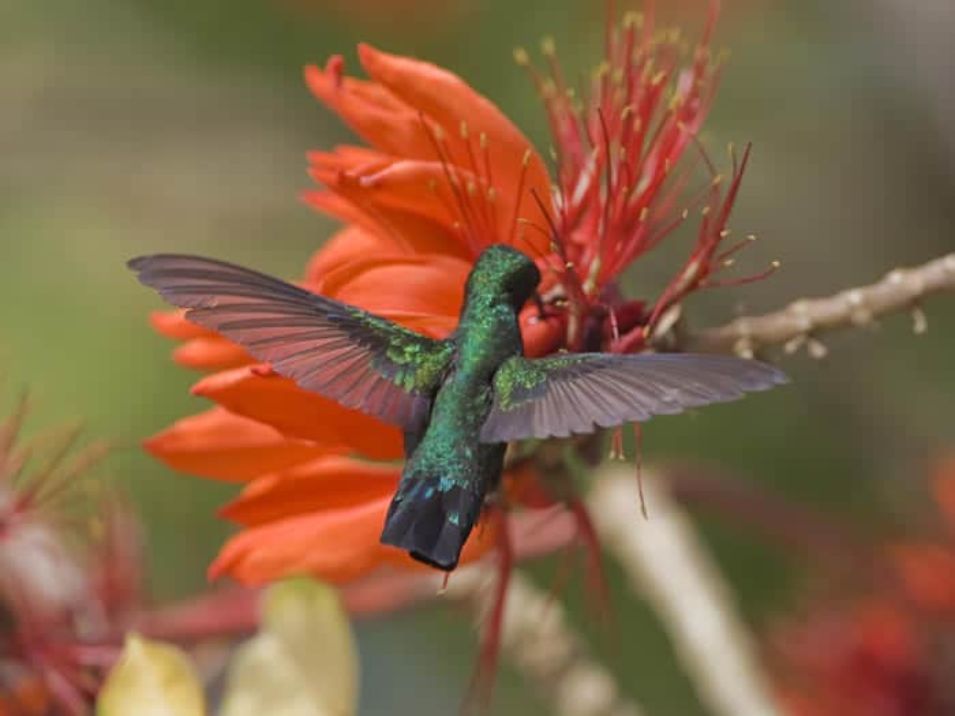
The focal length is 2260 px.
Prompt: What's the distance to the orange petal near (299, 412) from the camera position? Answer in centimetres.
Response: 37.0

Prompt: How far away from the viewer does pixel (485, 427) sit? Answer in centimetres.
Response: 36.6

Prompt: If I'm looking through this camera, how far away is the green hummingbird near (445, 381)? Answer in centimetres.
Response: 37.7

